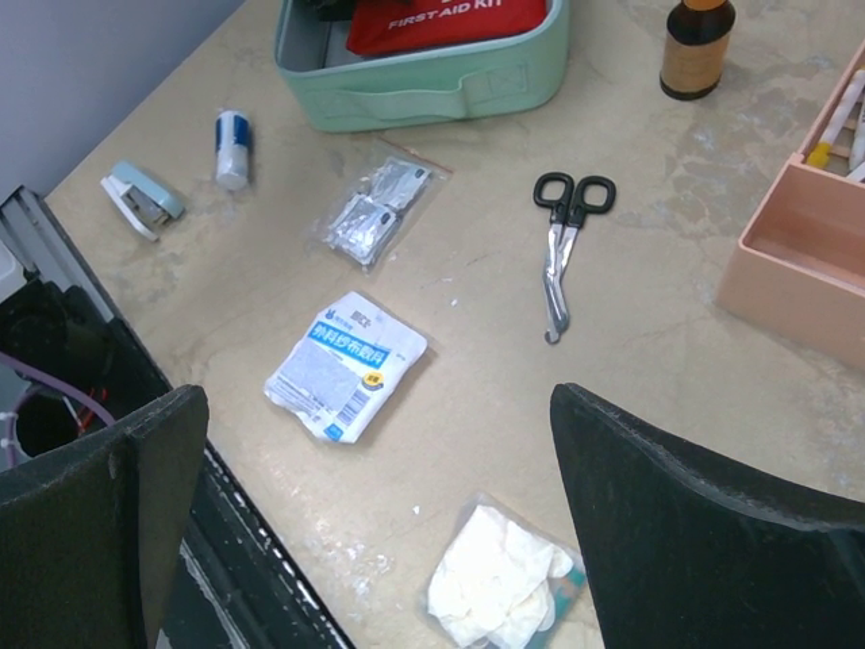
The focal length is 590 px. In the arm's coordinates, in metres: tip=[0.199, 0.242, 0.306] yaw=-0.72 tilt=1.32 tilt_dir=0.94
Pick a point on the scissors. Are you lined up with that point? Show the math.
Scissors: at (569, 206)
Going straight down, the gripper lands at: (522, 514)
Gap right in the image: about 0.061 m
Gap up in the image: about 0.236 m
Image right, in the arm's axes = (cos(yaw), sin(yaw)) = (cos(-0.72), sin(-0.72)) = (0.752, -0.659)
Image up, in the arm's axes = (-sin(yaw), cos(yaw)) = (0.659, 0.752)
Move = gap right * image right + gap up * image up = 0.061 * (0.752, -0.659) + 0.236 * (0.659, 0.752) = (0.201, 0.137) m
Target = tip + move = (0.199, 0.242) + (0.201, 0.137) = (0.400, 0.379) m
Length of the move = sqrt(0.201^2 + 0.137^2) = 0.243 m
Lined up (within 0.02 m)? 0.243 >= 0.02, so no
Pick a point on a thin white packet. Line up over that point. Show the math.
Thin white packet: at (350, 358)
Going straight down, the gripper lands at: (522, 514)
Gap right in the image: about -0.122 m
Gap up in the image: about 0.123 m
Image right, in the arm's axes = (cos(yaw), sin(yaw)) = (cos(-0.72), sin(-0.72)) = (0.752, -0.659)
Image up, in the arm's axes = (-sin(yaw), cos(yaw)) = (0.659, 0.752)
Move = gap right * image right + gap up * image up = -0.122 * (0.752, -0.659) + 0.123 * (0.659, 0.752) = (-0.011, 0.173) m
Target = tip + move = (0.199, 0.242) + (-0.011, 0.173) = (0.188, 0.415) m
Length of the move = sqrt((-0.011)^2 + 0.173^2) = 0.173 m
Already lined up (within 0.02 m)? 0.173 >= 0.02, so no
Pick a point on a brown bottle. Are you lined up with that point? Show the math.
Brown bottle: at (685, 61)
Going straight down, the gripper lands at: (522, 514)
Gap right in the image: about 0.160 m
Gap up in the image: about 0.318 m
Image right, in the arm's axes = (cos(yaw), sin(yaw)) = (cos(-0.72), sin(-0.72)) = (0.752, -0.659)
Image up, in the arm's axes = (-sin(yaw), cos(yaw)) = (0.659, 0.752)
Move = gap right * image right + gap up * image up = 0.160 * (0.752, -0.659) + 0.318 * (0.659, 0.752) = (0.330, 0.134) m
Target = tip + move = (0.199, 0.242) + (0.330, 0.134) = (0.529, 0.376) m
Length of the move = sqrt(0.330^2 + 0.134^2) = 0.356 m
Lined up (within 0.02 m)? 0.356 >= 0.02, so no
